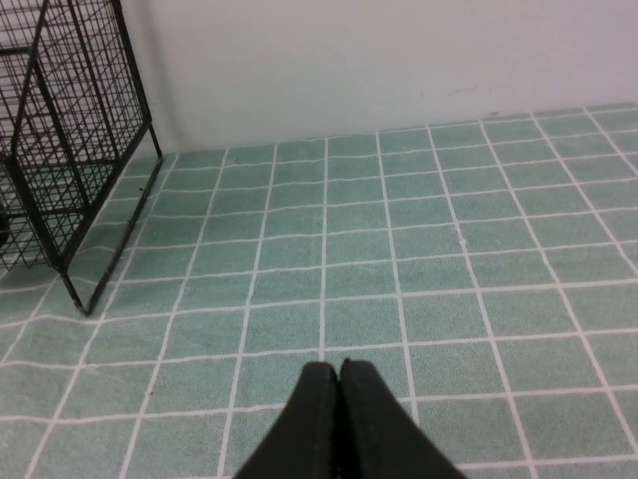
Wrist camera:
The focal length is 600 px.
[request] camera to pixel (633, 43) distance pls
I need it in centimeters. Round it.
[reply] 54 cm
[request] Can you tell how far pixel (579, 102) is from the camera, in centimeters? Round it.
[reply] 57 cm
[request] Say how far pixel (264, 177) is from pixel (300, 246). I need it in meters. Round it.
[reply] 0.12 m
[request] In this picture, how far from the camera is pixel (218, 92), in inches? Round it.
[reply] 22 in
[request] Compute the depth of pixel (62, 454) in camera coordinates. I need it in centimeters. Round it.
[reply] 31 cm
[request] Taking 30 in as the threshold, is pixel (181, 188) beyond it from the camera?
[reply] no
